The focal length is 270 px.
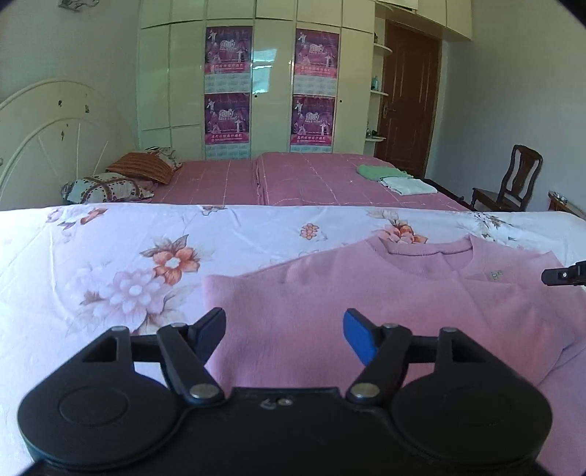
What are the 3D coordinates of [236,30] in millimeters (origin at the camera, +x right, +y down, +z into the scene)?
(-396, -1745, 1634)

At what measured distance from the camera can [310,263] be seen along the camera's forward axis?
27.7 cm

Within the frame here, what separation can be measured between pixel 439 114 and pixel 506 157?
113.9 centimetres

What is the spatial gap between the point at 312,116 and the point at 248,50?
0.80 m

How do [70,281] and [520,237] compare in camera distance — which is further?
[520,237]

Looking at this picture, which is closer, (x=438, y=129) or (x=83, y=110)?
(x=83, y=110)

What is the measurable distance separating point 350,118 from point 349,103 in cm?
14.1

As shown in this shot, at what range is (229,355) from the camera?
0.17 meters

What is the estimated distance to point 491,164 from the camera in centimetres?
210.1

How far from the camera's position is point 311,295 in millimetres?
235

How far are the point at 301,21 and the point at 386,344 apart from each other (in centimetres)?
247.2

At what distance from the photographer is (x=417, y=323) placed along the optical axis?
204mm

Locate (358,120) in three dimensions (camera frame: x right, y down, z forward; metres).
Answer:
(0.658, -1.166, 2.228)

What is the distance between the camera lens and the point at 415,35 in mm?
2122

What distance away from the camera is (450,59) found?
2238 mm

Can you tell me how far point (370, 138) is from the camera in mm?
2467

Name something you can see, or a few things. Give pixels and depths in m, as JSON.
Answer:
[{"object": "glossy wardrobe doors", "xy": [264, 73], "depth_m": 1.885}]

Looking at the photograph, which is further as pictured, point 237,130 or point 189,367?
point 237,130
